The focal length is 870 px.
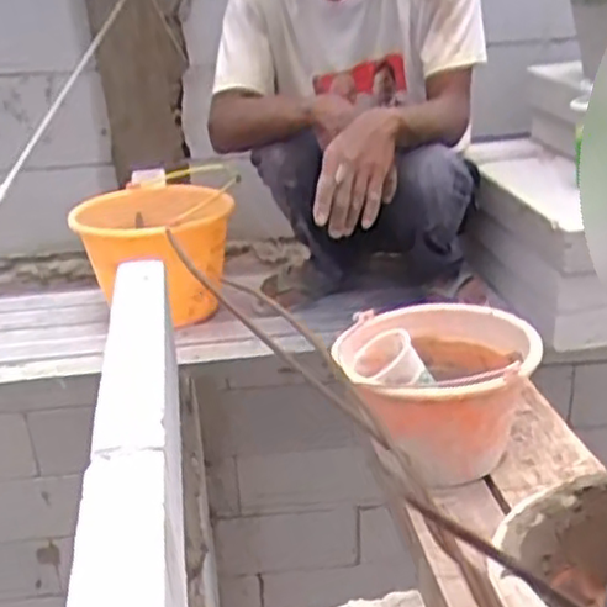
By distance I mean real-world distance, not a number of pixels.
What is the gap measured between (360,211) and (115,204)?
28.88 inches

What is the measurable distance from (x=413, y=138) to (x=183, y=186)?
26.42 inches

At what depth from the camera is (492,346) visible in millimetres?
1171

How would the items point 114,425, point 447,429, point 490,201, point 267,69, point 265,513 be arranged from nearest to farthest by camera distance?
point 447,429 → point 114,425 → point 267,69 → point 490,201 → point 265,513

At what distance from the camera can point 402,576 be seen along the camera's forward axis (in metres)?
2.708

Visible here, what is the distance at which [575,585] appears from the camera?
718 millimetres

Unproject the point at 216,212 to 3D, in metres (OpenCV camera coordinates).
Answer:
(-0.166, -0.172, 1.690)

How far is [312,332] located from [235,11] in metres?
0.601

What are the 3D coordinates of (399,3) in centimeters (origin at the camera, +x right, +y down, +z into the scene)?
(16.3, -50.7, 152.6)

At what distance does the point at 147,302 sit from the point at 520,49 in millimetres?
1183

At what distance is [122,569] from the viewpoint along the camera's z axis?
0.735 m

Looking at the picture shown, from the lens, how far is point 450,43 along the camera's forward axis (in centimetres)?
153.0

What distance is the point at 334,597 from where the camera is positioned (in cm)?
270.9

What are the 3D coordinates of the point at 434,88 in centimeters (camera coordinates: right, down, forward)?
(23.2, -37.8, 157.3)

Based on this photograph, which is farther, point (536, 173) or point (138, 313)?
point (536, 173)

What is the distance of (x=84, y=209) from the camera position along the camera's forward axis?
1726 millimetres

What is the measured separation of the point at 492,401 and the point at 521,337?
0.167 metres

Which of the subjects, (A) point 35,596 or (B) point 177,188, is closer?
(B) point 177,188

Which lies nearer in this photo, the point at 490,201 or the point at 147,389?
the point at 147,389

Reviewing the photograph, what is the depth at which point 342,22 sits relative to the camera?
5.108ft

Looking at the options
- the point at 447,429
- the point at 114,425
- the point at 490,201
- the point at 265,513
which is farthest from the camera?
the point at 265,513

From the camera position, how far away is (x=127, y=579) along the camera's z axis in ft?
2.399

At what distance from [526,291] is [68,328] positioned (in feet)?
3.017
